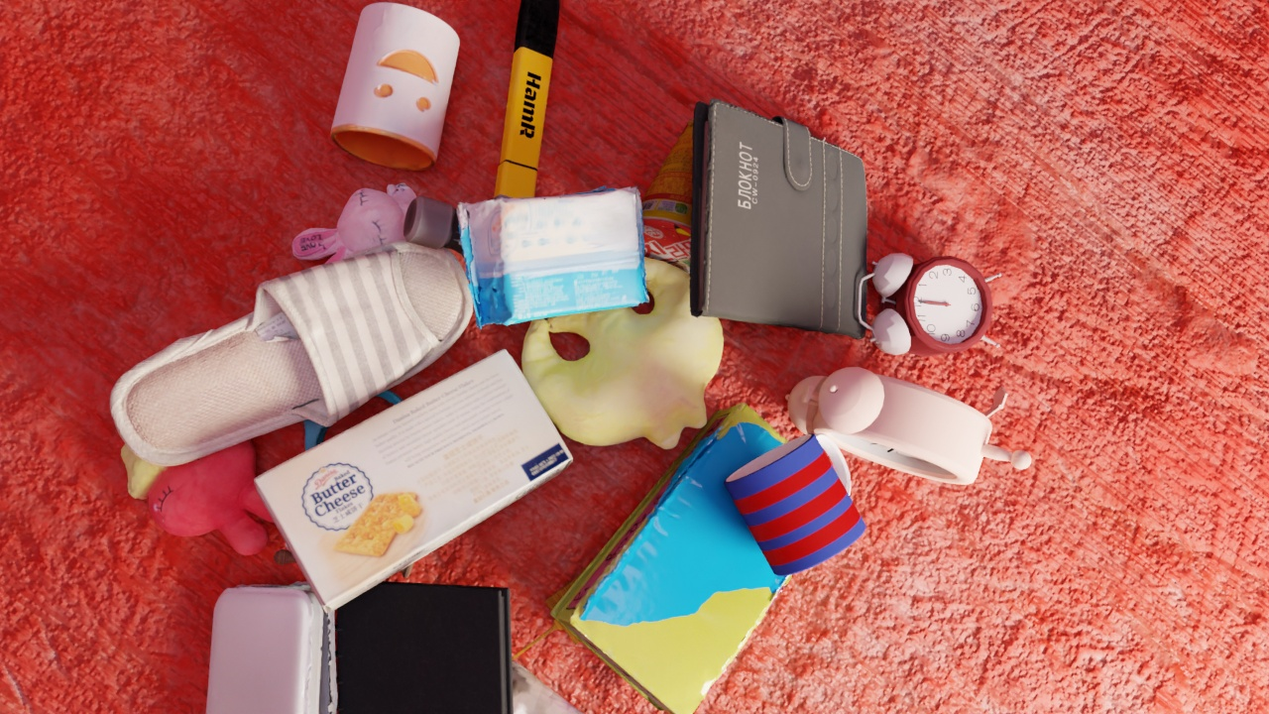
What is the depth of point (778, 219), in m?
0.711
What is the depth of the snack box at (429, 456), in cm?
68.4
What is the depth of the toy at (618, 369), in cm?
73.6
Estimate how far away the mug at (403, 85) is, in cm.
72.3
